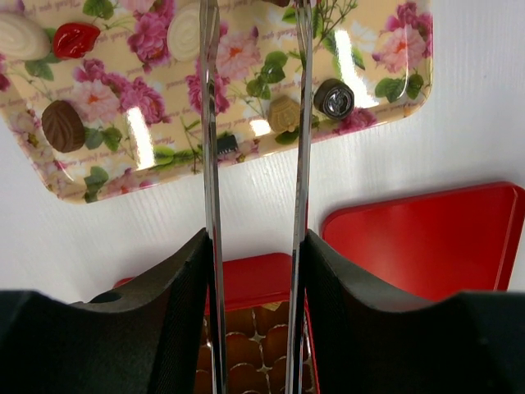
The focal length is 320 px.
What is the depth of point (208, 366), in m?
0.299
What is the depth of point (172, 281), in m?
0.087
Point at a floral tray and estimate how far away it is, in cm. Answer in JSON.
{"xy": [135, 98], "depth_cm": 22.9}
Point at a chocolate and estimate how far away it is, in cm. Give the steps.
Position in the image: (62, 126)
Opposite edges: (52, 103), (72, 150)
Span in the image = sqrt((72 - 52)^2 + (150 - 103)^2) = 51 px
Physical span ≈ 3.4 cm
Distance from the camera = focal length * physical span / span in the image = 320 * 3.4 / 51 = 21.3 cm
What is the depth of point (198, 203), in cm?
27.4
